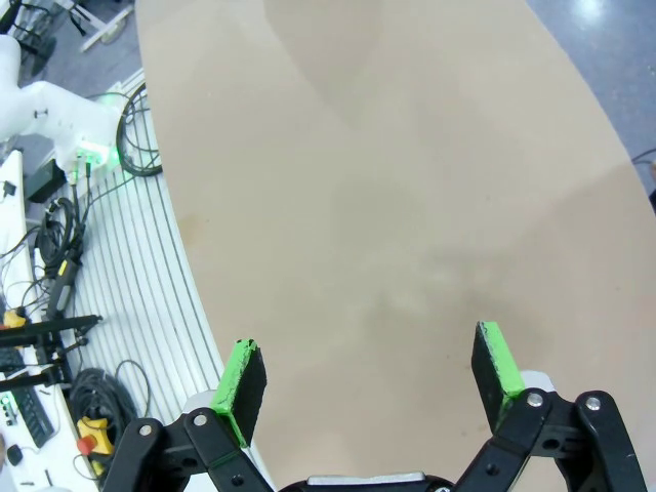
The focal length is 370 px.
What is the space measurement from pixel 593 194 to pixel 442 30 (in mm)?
291

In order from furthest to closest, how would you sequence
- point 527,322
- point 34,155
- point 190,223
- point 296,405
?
1. point 34,155
2. point 190,223
3. point 296,405
4. point 527,322

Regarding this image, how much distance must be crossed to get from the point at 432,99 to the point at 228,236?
1.041 ft

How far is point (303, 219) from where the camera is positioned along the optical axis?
45.4 cm

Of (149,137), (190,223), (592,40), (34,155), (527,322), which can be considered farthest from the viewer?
(34,155)

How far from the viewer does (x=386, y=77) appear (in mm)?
439

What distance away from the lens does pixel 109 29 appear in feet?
4.923

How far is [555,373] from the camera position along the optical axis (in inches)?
14.29

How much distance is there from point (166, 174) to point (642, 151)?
160.6 centimetres

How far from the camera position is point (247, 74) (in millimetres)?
494

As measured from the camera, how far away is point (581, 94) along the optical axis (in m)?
0.370

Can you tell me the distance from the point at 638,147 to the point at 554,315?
128.1 centimetres

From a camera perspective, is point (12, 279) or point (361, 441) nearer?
point (361, 441)

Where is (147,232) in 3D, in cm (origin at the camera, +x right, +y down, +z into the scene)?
(-37.4, -4.3, 69.9)

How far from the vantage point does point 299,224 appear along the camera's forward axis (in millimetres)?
455

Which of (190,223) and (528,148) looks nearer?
(528,148)

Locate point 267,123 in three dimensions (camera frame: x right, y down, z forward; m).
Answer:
(-0.084, -0.176, 0.478)

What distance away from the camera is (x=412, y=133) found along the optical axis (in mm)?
427

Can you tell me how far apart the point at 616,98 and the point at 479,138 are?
4.256 feet

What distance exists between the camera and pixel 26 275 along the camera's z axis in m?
0.756

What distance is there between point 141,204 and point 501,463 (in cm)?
78.8

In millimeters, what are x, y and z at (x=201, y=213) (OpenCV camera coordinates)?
(-178, -55, 495)

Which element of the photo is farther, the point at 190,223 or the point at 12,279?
the point at 12,279
